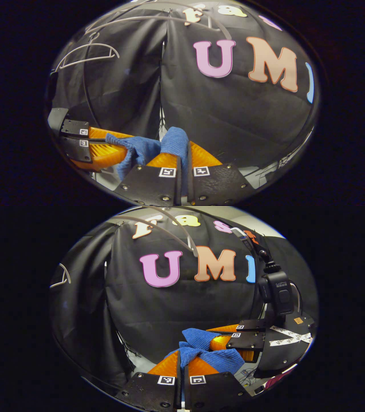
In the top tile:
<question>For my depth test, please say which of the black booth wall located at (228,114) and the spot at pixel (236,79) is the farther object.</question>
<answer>The black booth wall located at (228,114).</answer>
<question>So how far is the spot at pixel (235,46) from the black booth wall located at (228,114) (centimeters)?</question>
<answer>~47.0 cm.</answer>
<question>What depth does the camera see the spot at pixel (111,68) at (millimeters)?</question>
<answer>~424 mm.</answer>
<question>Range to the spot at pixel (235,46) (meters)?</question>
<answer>~0.343 m.</answer>
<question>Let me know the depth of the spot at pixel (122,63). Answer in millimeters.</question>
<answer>~471 mm.</answer>
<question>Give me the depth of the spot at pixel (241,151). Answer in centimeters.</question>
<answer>~48.4 cm.</answer>
